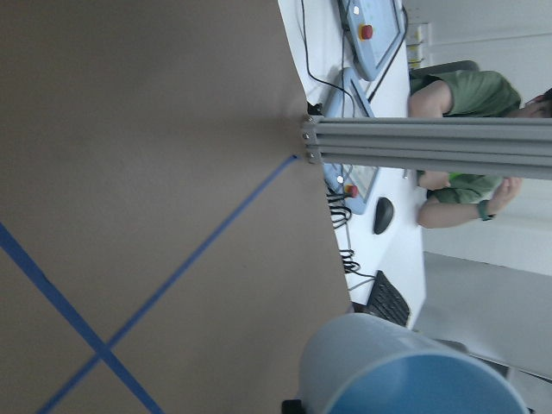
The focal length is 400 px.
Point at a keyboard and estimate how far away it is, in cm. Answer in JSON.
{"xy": [388, 305], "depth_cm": 128.9}
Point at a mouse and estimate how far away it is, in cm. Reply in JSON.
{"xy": [384, 207], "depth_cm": 111.8}
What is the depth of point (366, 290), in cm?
116.6
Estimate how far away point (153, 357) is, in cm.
41.8
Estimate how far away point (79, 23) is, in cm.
31.2
